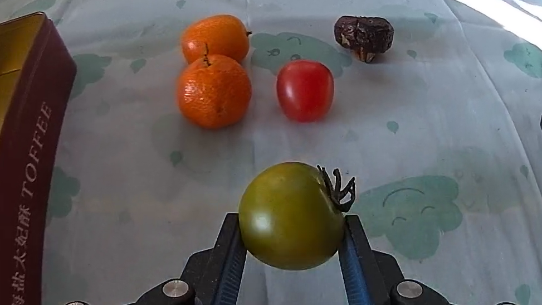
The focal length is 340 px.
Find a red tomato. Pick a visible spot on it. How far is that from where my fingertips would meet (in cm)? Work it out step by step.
Where the fingertips would meet: at (289, 224), depth ≈ 13.1 cm
Red tomato: at (304, 90), depth ≈ 17.6 cm
Ahead = object depth − fingertip depth = 17.6 − 13.1 = 4.5 cm
Right of the fingertips ≈ 0.8 cm
Down from the fingertips ≈ -5.7 cm
Distance = √(ahead² + right² + down²) = √(4.5² + 0.8² + (-5.7)²) = 7.3 cm
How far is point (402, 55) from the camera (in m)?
0.226
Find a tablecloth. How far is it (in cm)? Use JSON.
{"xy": [429, 69], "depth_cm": 22.0}
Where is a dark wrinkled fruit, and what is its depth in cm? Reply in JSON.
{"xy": [365, 37], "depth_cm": 19.9}
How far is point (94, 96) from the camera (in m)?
0.198
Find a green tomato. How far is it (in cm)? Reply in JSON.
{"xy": [291, 216], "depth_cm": 10.0}
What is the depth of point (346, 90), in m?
0.206
